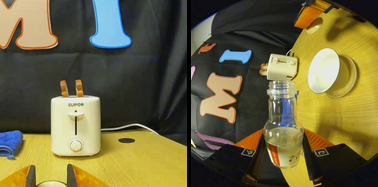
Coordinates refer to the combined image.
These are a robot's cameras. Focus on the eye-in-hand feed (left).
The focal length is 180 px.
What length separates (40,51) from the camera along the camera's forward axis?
24.70 inches

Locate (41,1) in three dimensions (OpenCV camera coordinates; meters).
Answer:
(-0.189, -0.417, 0.599)

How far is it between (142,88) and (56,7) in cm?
49.6

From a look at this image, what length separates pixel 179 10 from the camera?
2.258ft

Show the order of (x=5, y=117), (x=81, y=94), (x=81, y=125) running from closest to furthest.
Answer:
1. (x=81, y=125)
2. (x=81, y=94)
3. (x=5, y=117)

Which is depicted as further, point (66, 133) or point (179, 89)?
point (179, 89)

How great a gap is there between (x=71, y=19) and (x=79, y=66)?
212 millimetres

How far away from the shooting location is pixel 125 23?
677 millimetres

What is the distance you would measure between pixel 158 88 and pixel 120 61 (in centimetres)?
20.8

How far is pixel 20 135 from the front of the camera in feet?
1.82

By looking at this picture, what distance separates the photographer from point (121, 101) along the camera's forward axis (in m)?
0.70

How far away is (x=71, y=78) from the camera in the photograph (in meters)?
0.67

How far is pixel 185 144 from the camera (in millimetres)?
652

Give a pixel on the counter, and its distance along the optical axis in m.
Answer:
(169,175), 0.313 m

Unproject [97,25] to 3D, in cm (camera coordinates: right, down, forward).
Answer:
(2.6, -29.9, 66.0)

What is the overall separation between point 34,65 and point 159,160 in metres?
0.55

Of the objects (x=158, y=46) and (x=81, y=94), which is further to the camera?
(x=158, y=46)

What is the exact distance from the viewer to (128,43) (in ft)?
2.24
